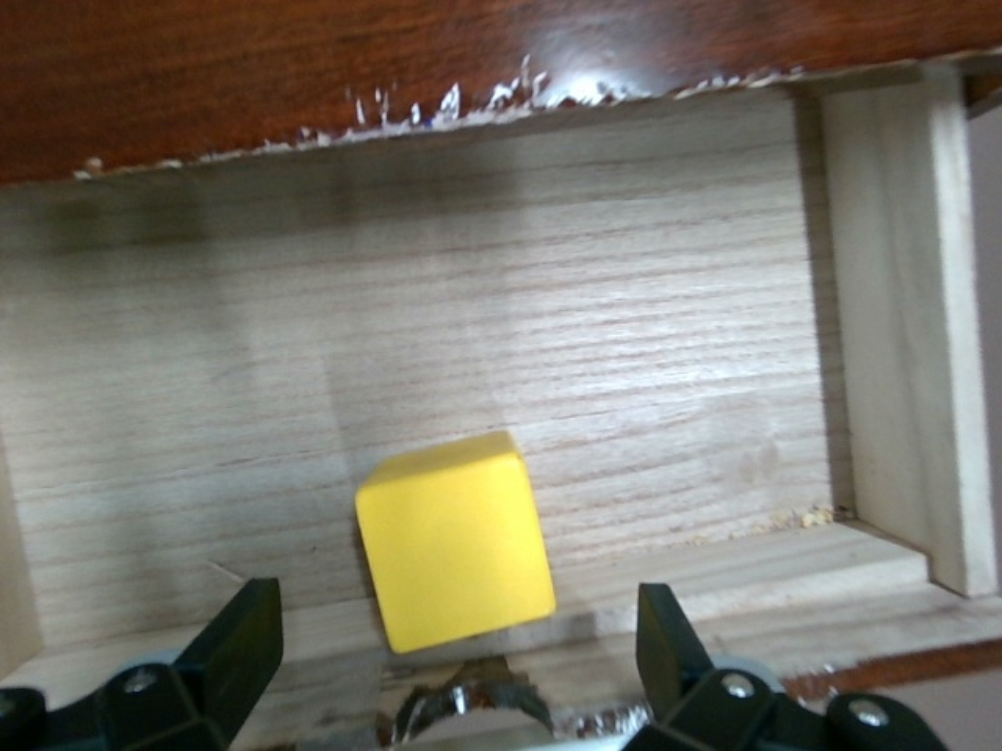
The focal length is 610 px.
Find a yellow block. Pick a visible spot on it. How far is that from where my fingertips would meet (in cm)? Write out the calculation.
Where the fingertips would meet: at (465, 598), depth ≈ 16.4 cm
Yellow block: at (446, 512), depth ≈ 17.1 cm
Ahead = object depth − fingertip depth = 17.1 − 16.4 = 0.7 cm
Right of the fingertips ≈ -0.6 cm
Down from the fingertips ≈ -2.2 cm
Total distance = √(ahead² + right² + down²) = √(0.7² + (-0.6)² + (-2.2)²) = 2.4 cm
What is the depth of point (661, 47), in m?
0.13
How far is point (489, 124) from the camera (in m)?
0.13
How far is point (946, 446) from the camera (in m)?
0.18
